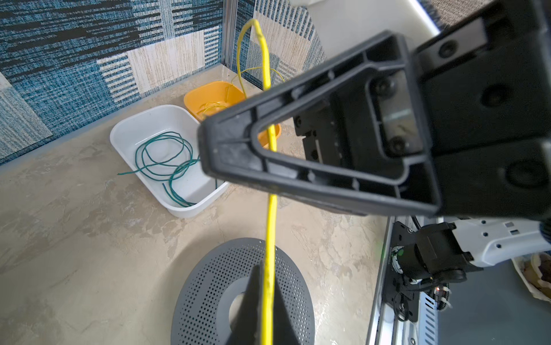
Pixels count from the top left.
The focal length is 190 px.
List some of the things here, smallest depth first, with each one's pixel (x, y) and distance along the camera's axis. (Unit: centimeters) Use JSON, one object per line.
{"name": "gray perforated disc", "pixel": [201, 316], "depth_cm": 26.3}
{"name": "white plastic container", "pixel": [126, 136], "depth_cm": 41.5}

